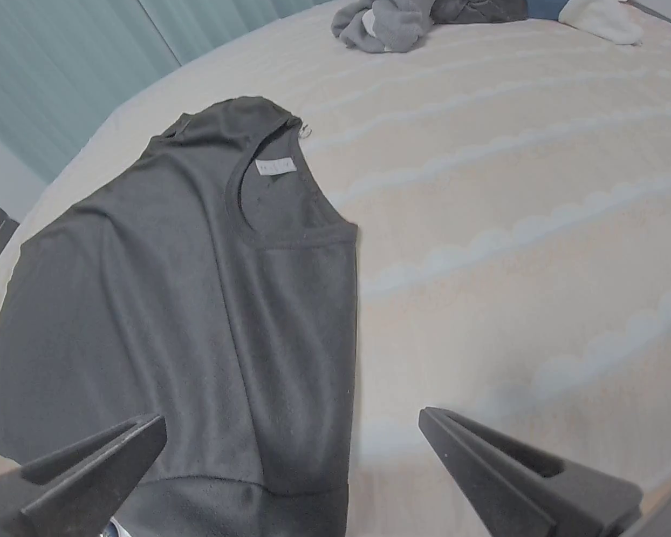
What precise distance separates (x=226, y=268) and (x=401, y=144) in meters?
0.163

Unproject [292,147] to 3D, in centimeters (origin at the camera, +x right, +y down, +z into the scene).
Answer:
(-3.7, -11.2, 24.3)

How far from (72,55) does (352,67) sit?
1891 millimetres

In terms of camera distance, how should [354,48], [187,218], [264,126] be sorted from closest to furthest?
[187,218]
[264,126]
[354,48]

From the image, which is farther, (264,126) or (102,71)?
(102,71)

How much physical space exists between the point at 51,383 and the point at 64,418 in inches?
1.95

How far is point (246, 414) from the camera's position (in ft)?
0.401

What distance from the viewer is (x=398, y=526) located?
0.092 meters

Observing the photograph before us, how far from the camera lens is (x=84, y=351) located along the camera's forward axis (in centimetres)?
17.2

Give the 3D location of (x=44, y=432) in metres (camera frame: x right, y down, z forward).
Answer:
(-0.247, 0.146, 0.137)

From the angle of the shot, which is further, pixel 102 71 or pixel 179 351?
pixel 102 71

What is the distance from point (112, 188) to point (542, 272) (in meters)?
0.506

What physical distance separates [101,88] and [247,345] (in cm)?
203.2

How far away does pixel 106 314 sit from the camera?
0.618 feet

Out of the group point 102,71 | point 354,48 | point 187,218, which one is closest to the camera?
point 187,218

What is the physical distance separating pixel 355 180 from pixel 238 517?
0.215 metres

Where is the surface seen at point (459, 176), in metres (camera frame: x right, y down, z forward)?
(0.085, -0.061, 0.181)

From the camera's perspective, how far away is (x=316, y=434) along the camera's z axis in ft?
0.363

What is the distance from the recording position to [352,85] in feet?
0.971

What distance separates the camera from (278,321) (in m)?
0.146

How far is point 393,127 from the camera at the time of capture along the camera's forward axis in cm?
22.9

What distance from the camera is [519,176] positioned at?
16.9cm
